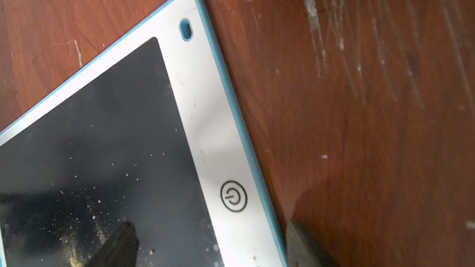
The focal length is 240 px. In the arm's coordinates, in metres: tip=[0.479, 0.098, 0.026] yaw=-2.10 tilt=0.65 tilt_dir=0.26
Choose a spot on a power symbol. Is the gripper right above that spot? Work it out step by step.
Power symbol: pixel (233, 195)
Going straight down, the gripper lands at: (229, 221)
Gap right in the image ≈ 0.001 m
Gap up in the image ≈ 0.011 m
Image right, in the arm's axes = (cos(yaw), sin(yaw)) = (cos(-2.10), sin(-2.10)) = (-0.505, -0.863)
Image up, in the arm's axes = (-sin(yaw), cos(yaw)) = (0.863, -0.505)
Move = gap right × image right + gap up × image up = 0.001 × (-0.505, -0.863) + 0.011 × (0.863, -0.505) = (0.009, -0.006) m
Target = tip + move = (0.479, 0.098) + (0.009, -0.006) = (0.488, 0.092) m
Distance to move = √(0.009² + (-0.006)²) = 0.011 m
Lined up (within 0.02 m)? 0.011 < 0.02, so yes
